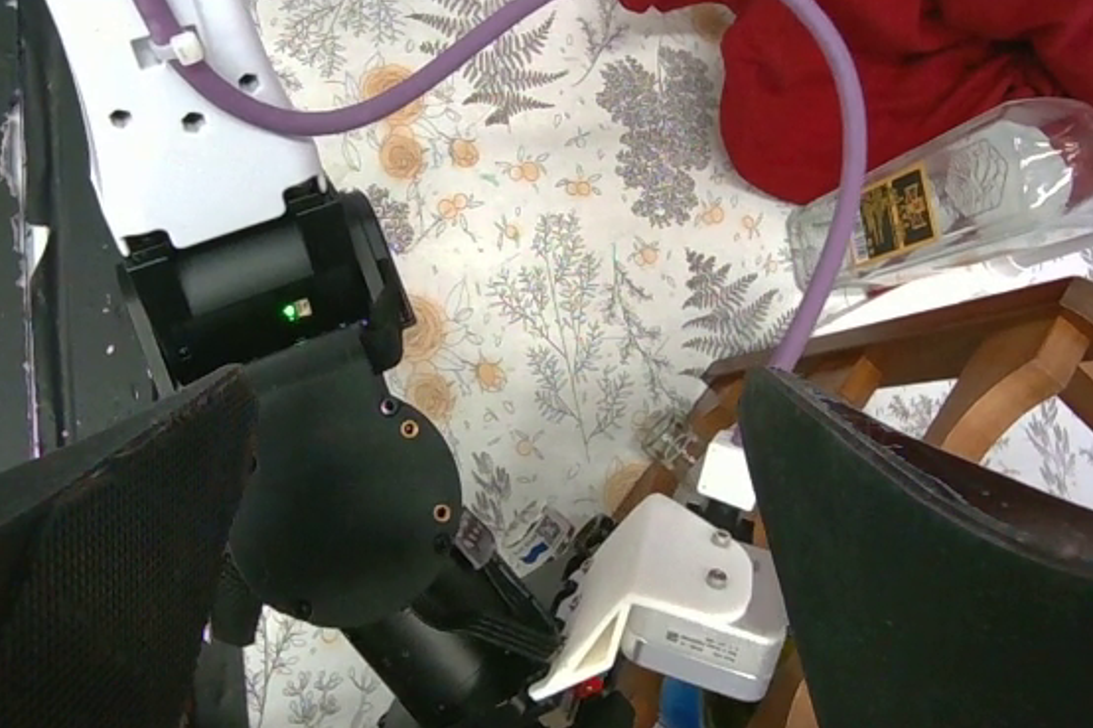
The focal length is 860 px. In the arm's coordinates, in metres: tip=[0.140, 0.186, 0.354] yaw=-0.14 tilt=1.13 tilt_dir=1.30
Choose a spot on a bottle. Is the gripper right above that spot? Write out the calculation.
Bottle: pixel (1011, 186)
Where the gripper would land: (343, 454)
Error right in the picture ~ 0.304 m
Error up in the picture ~ 0.126 m
Picture right, in the arm's axes = (cos(yaw), sin(yaw)) = (cos(-0.14), sin(-0.14)) = (0.990, -0.140)
Picture up, in the arm's axes = (-sin(yaw), cos(yaw)) = (0.140, 0.990)
Move = error right * picture right + error up * picture up = 0.304 * (0.990, -0.140) + 0.126 * (0.140, 0.990) = (0.319, 0.082) m
Goal = tip + move = (0.140, 0.186) + (0.319, 0.082) = (0.459, 0.268) m
Length of the move = sqrt(0.319**2 + 0.082**2) = 0.329 m
Lined up (within 0.02 m)? 0.329 >= 0.02, so no
